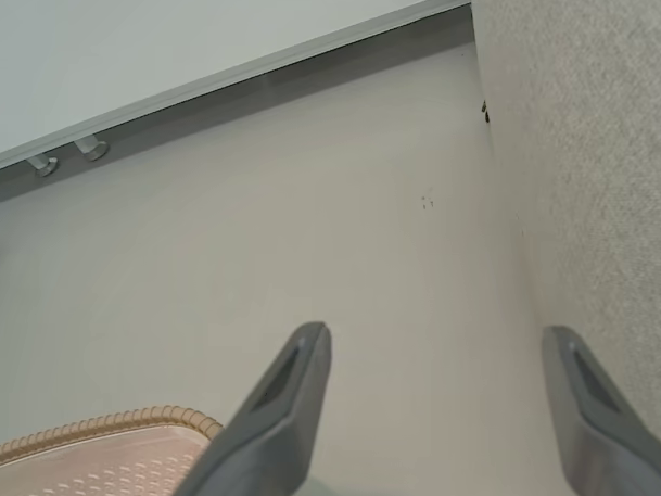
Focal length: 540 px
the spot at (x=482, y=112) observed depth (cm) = 61.0
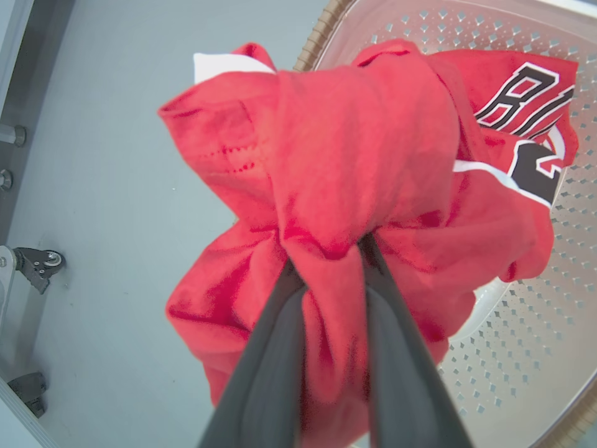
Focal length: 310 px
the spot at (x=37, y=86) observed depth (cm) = 48.0
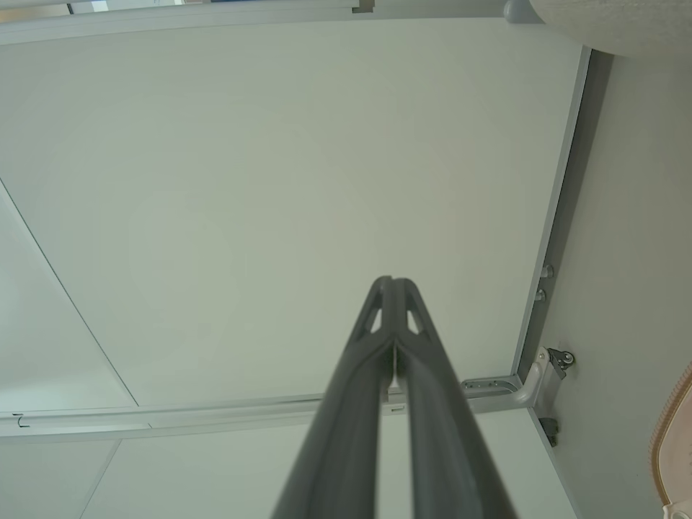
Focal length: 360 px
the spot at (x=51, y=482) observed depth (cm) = 93.4
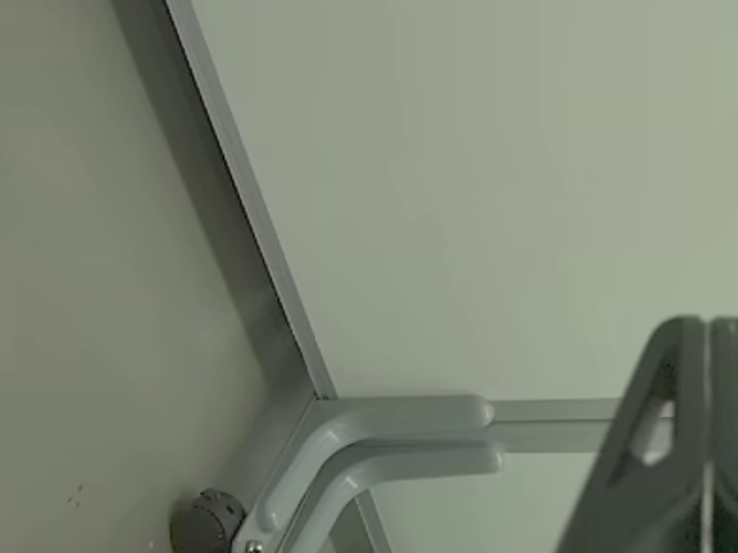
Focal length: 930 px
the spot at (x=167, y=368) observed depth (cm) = 89.8
